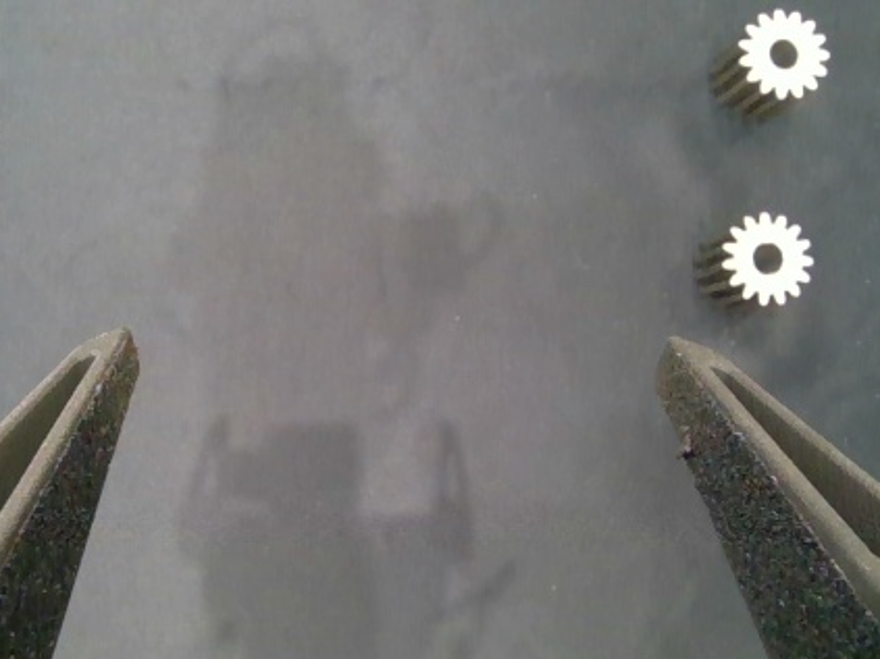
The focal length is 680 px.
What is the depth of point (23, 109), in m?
0.32
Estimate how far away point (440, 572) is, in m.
0.32
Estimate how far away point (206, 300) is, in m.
0.32
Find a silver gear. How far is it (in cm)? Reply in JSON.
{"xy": [754, 262], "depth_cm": 31.4}
